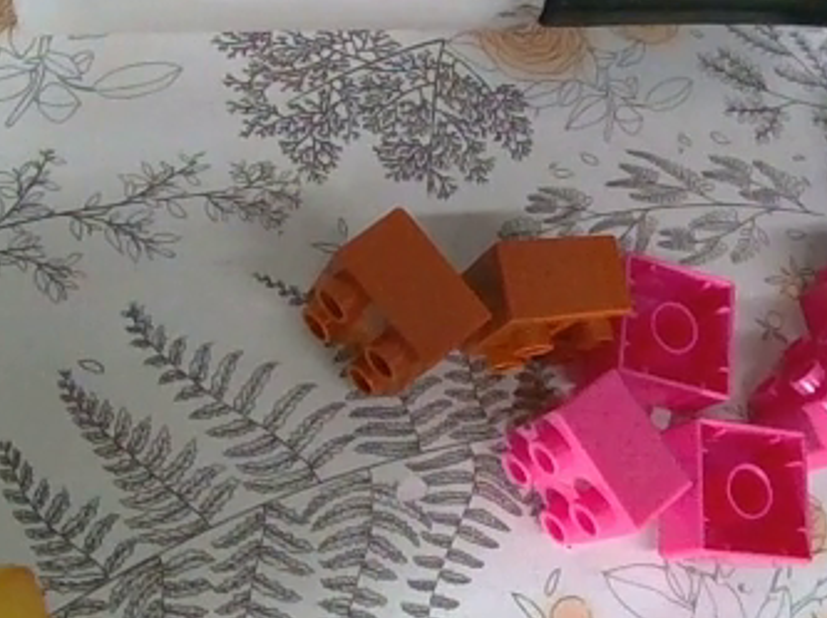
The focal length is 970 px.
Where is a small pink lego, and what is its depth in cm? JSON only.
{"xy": [604, 472], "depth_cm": 20.7}
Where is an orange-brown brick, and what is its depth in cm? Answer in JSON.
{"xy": [388, 299], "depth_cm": 20.2}
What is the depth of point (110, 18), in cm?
20.2
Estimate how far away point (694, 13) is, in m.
0.27
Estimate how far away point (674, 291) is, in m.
0.24
